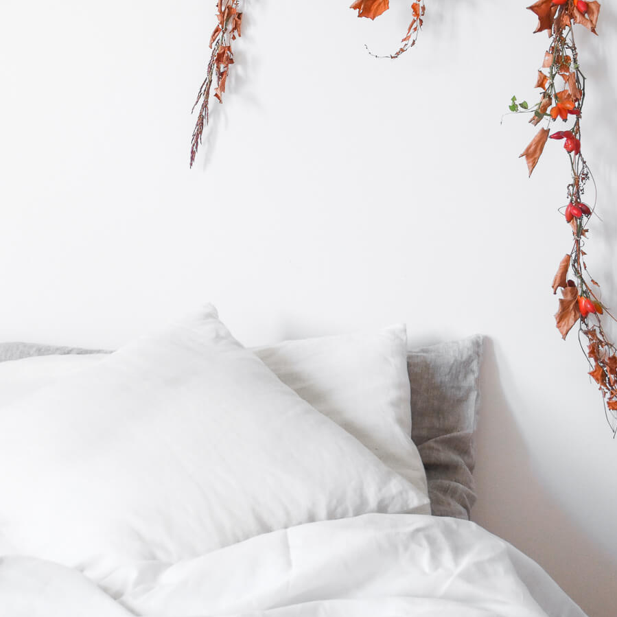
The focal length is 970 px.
Operator: How broad is the curled dried leaf at (x=567, y=309)? In centimetres, please. Number only.
Robot: 4
Operator: Looking at this picture, how long is the curled dried leaf at (x=567, y=309)? In centimetres, please. Number only.
Robot: 11
Operator: Estimate the camera's range to the autumn garland at (x=549, y=77). In centimetres, please. Number only.
Robot: 196
